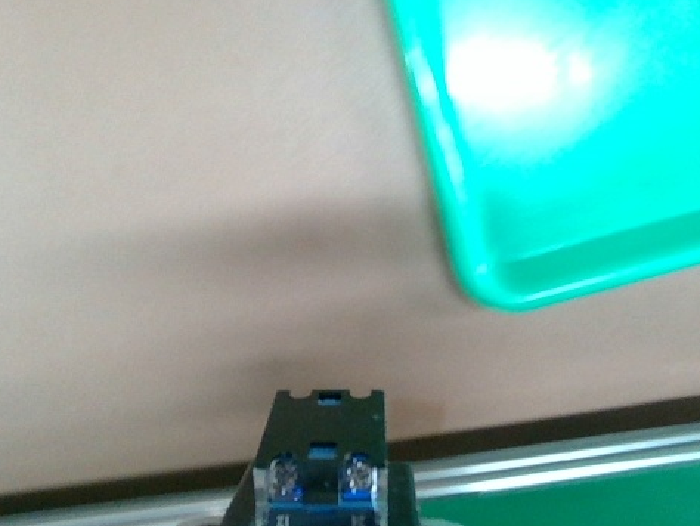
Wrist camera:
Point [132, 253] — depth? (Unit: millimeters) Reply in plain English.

The range from the camera to point [132, 253] is 297 millimeters.

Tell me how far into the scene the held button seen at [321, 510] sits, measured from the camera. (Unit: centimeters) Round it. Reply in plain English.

From the viewpoint of this photo, the held button seen at [321, 510] is 12 centimeters away.

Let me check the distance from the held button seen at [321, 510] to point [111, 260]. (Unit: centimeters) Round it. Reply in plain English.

Going straight from the held button seen at [321, 510] to point [111, 260] covers 22 centimeters.

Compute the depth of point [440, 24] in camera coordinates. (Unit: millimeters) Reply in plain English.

Point [440, 24] has a depth from the camera of 269 millimeters.

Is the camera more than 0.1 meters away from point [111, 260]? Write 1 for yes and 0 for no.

1

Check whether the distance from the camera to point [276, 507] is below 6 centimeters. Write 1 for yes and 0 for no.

0

